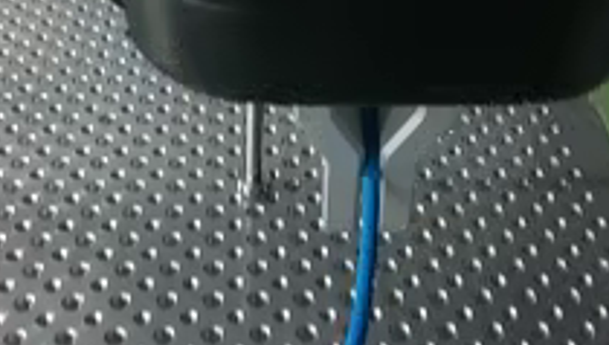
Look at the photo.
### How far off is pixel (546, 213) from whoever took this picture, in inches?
17.4

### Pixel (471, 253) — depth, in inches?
16.4

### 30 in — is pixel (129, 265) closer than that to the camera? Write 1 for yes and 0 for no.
1

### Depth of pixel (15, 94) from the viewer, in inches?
19.8

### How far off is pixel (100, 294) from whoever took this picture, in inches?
15.1

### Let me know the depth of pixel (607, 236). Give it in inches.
17.0

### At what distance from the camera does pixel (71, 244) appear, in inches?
16.0

